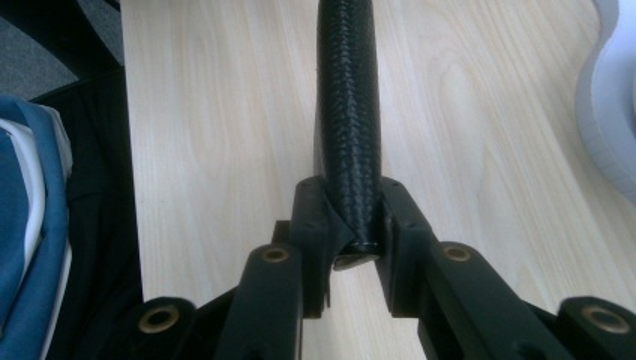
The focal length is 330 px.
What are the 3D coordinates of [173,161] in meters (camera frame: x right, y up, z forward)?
(-0.111, 0.014, 0.250)

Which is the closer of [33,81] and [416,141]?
[416,141]

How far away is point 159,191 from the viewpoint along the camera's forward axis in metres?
0.24

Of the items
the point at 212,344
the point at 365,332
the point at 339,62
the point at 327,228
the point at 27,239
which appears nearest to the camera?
the point at 212,344

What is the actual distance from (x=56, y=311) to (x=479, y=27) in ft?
1.28

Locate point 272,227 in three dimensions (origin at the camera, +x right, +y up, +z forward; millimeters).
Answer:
(-32, -34, 233)

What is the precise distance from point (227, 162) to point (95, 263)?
5.30 inches

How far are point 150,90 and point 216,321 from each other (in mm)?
252

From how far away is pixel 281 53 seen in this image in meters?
0.27

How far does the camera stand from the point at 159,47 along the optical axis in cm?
27.5

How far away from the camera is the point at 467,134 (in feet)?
0.78

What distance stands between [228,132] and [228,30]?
0.09m

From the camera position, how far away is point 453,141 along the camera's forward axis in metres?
0.24

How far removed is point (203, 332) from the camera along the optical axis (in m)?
0.06

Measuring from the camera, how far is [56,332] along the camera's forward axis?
24.0 cm

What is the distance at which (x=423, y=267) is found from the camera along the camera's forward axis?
77 mm

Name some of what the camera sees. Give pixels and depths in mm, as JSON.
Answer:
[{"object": "wallet", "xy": [347, 113], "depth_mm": 102}]

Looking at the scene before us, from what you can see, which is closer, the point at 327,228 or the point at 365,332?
the point at 327,228
